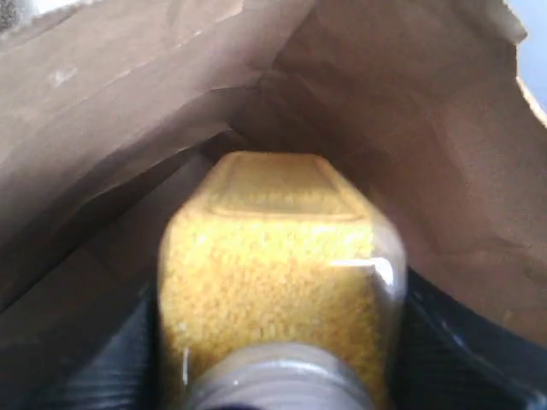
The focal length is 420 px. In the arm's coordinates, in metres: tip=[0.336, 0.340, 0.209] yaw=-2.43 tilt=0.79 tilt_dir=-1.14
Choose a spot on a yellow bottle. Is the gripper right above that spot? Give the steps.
Yellow bottle: at (279, 281)
Where the gripper would land: (277, 306)
Offset right in the image ≈ -0.013 m
Offset up in the image ≈ 0.000 m
Image right, in the arm's axes = (cos(yaw), sin(yaw)) = (cos(-2.43), sin(-2.43)) = (-0.757, -0.653)
Image up, in the arm's axes = (-sin(yaw), cos(yaw)) = (0.653, -0.757)
Move = offset right * image right + offset up * image up = -0.013 * (-0.757, -0.653) + 0.000 * (0.653, -0.757) = (0.010, 0.008) m
New position = tip + move = (0.336, 0.340) + (0.010, 0.008) = (0.346, 0.348) m
Distance to move = sqrt(0.010^2 + 0.008^2) = 0.013 m
Lined up (within 0.02 m)? 0.013 < 0.02, so yes
